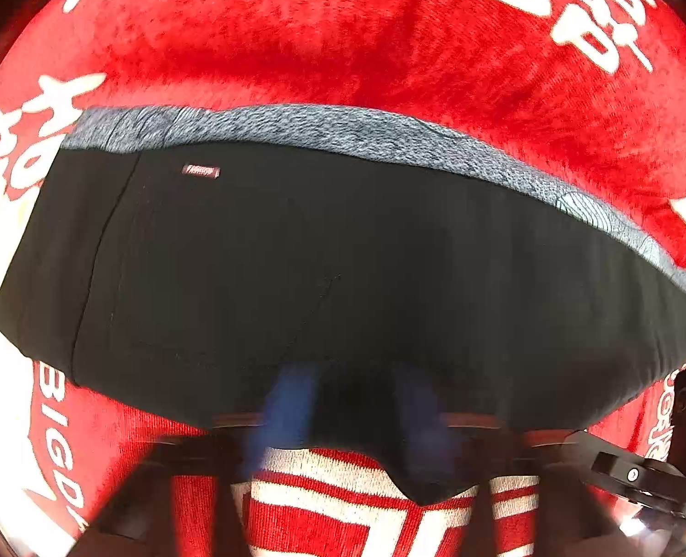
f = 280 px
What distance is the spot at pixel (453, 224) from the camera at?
16.5 cm

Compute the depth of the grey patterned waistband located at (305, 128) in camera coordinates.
15.9 cm

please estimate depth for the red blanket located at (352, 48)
13.7 cm

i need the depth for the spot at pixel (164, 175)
14.9 cm

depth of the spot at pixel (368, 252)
15.7 cm

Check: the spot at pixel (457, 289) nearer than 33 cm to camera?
yes

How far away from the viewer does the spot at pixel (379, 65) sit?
14.6 cm

